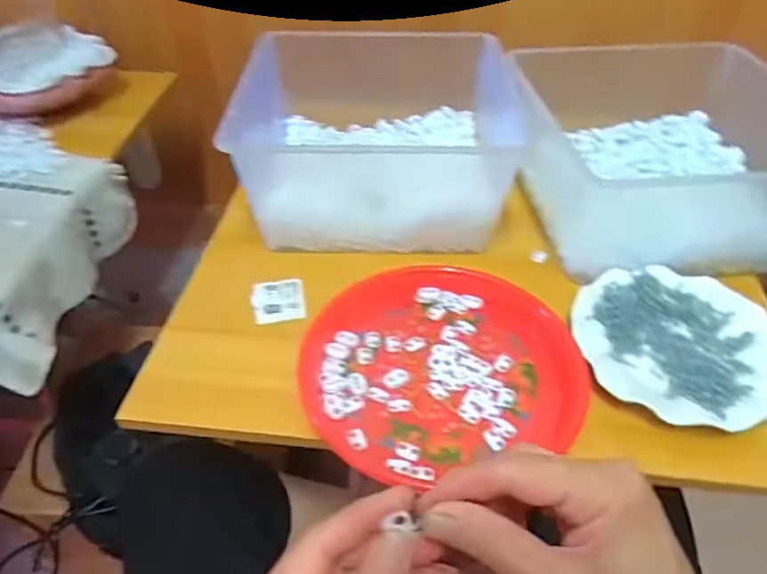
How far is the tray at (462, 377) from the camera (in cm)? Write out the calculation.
Endpoints: (297, 377), (591, 377)
Physical size: about 27.3 cm
Size in pixels = 591 - 297 = 294 px
Focal length: about 570 px
Distance from the camera = focal length * physical size / size in pixels = 570 * 27.3 / 294 = 52.9 cm
